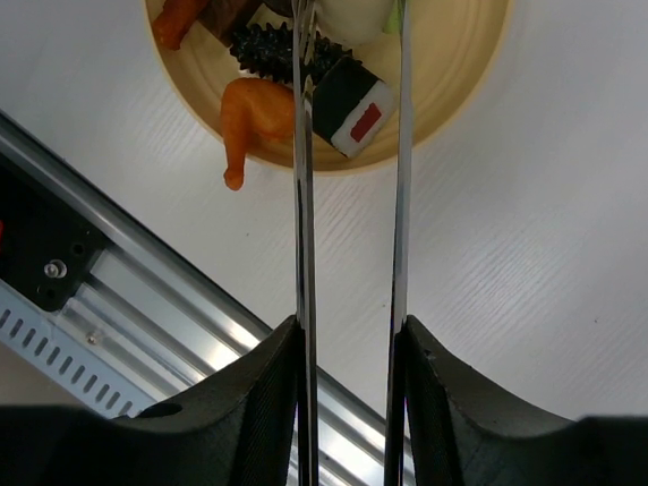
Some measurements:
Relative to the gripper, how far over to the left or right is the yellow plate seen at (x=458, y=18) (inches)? For the yellow plate seen at (x=458, y=18): 2.3 inches right.
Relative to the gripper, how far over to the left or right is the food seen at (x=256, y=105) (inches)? For the food seen at (x=256, y=105): 2.1 inches left.
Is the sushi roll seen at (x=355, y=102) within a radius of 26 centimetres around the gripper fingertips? yes
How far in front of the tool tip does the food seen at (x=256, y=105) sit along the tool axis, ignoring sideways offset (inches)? Something like 5.5 inches.
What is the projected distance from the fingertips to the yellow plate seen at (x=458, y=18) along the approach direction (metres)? It's 0.179 metres.
